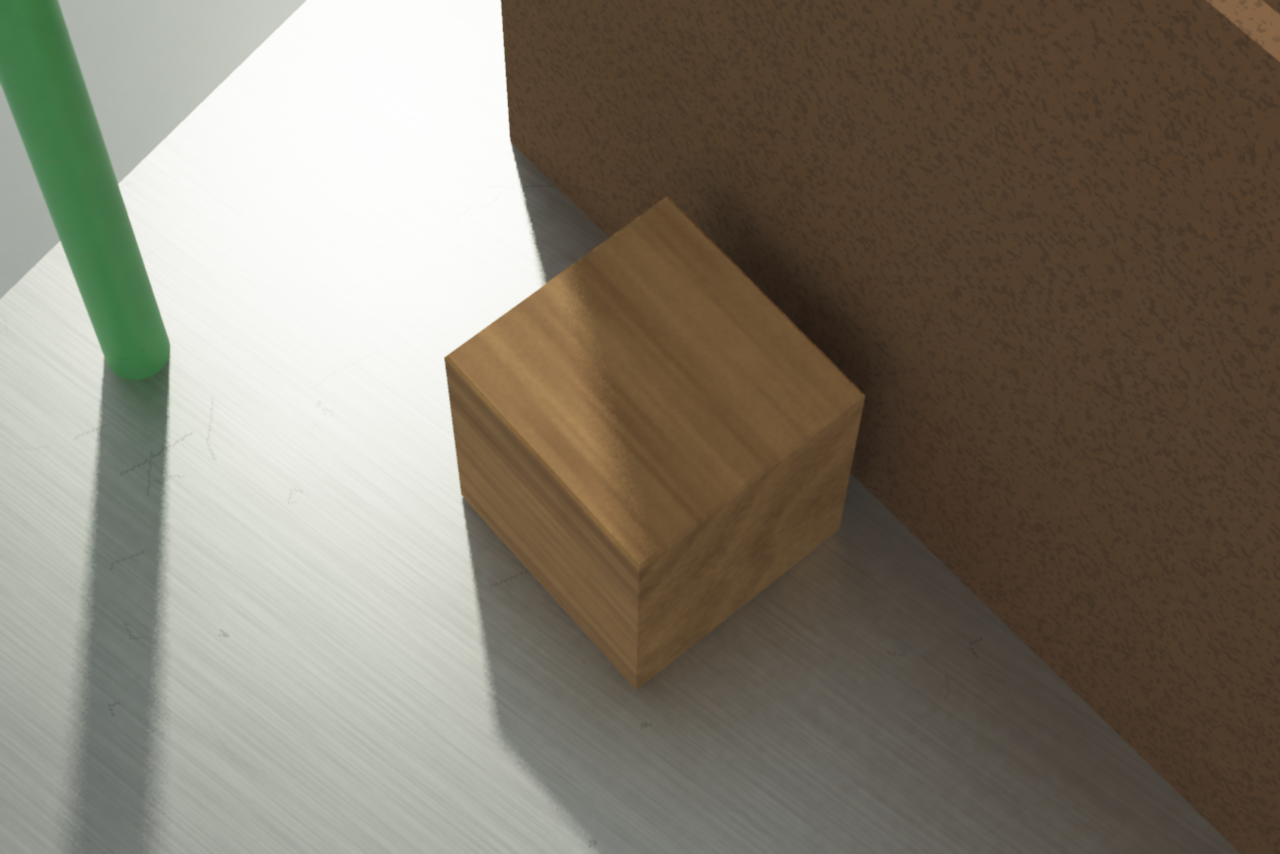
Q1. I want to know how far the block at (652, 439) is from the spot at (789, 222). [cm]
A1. Around 4.0 cm

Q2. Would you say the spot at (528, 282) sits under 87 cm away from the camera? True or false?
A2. True

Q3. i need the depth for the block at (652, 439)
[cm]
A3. Around 38.0 cm

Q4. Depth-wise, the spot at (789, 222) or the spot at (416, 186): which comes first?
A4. The spot at (789, 222)

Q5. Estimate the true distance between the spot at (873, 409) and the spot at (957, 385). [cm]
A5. Around 3.2 cm

